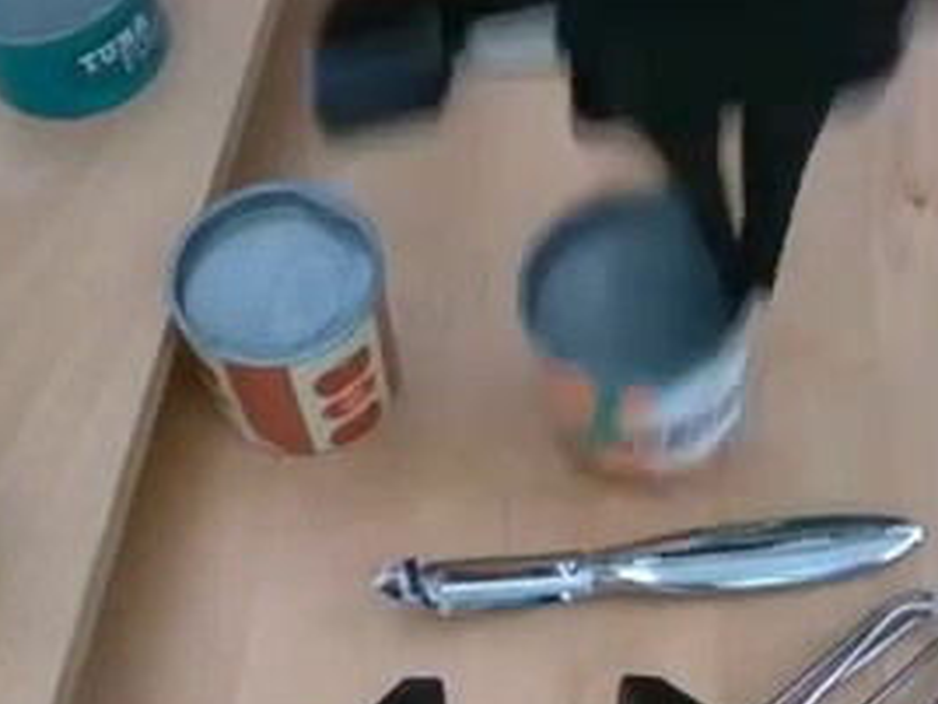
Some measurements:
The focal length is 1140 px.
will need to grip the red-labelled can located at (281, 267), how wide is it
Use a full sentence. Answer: The red-labelled can located at (281, 267) measures 0.059 m across.
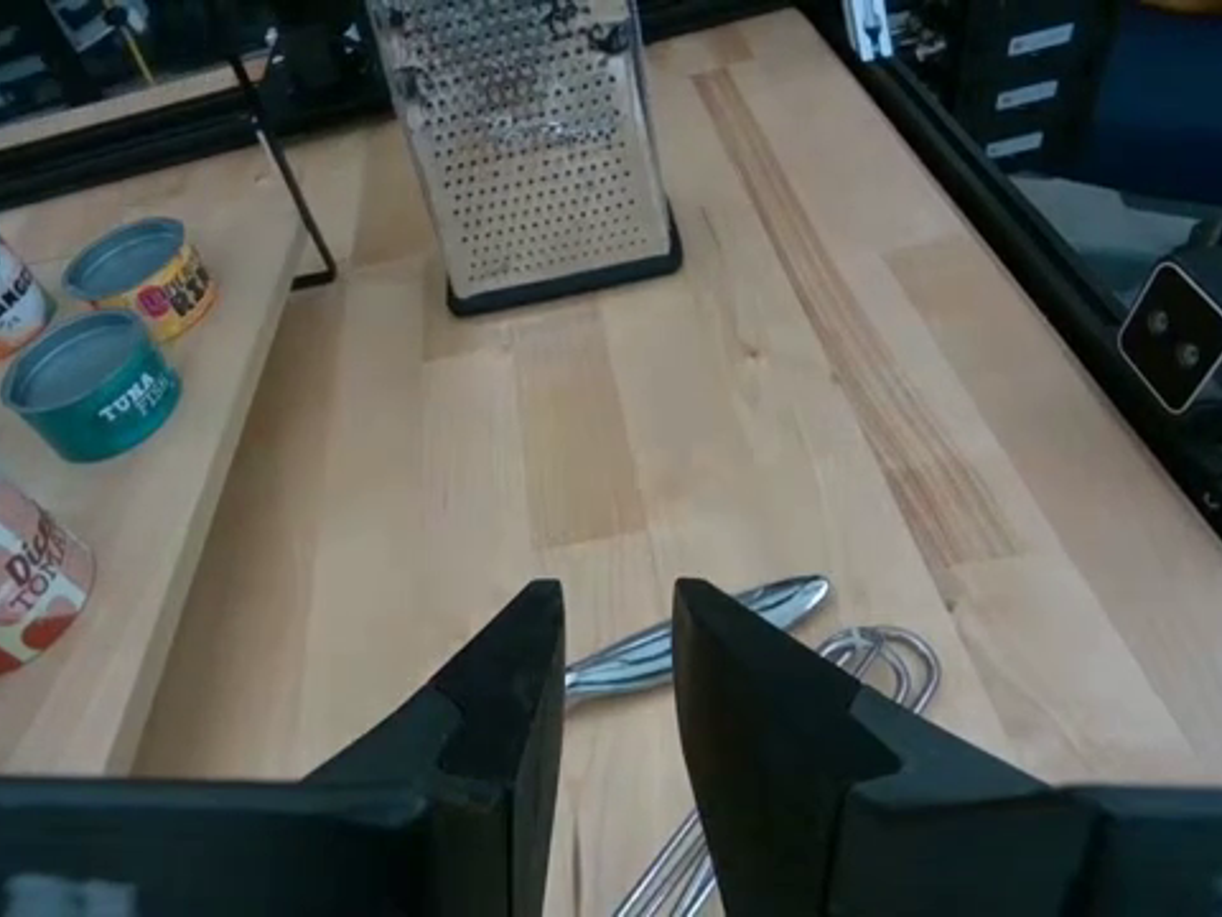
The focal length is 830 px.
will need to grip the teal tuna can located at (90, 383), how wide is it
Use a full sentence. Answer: The teal tuna can located at (90, 383) measures 0.060 m across.
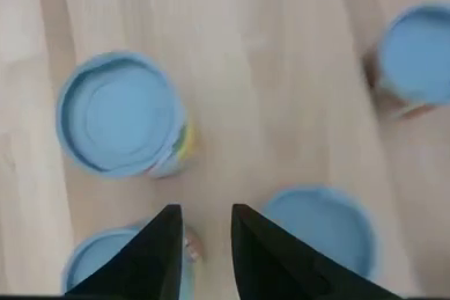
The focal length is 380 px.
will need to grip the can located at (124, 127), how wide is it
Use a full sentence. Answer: The can located at (124, 127) measures 0.067 m across.
